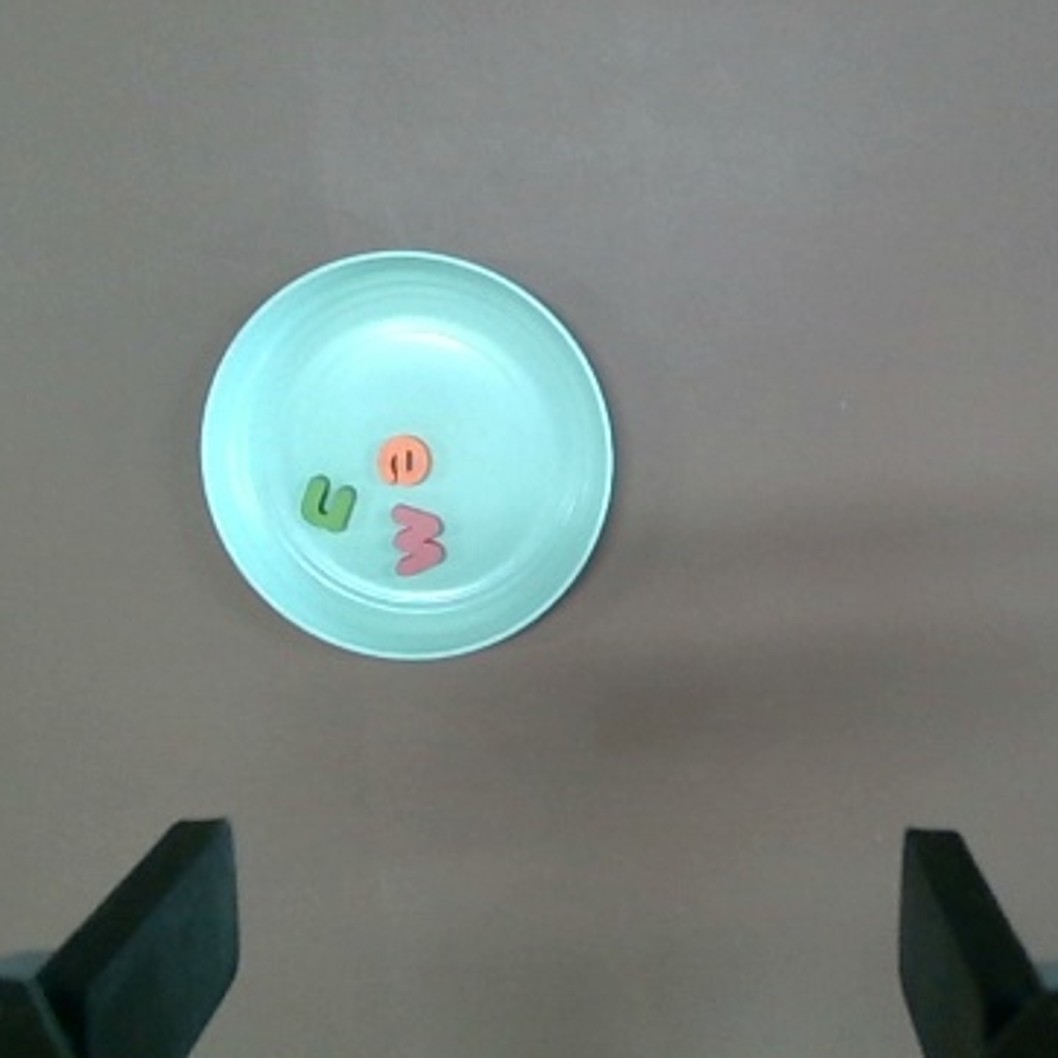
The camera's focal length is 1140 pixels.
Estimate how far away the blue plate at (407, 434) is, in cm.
55.2
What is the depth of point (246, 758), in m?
0.59
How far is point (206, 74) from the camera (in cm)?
54.9
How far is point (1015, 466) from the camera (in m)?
0.56
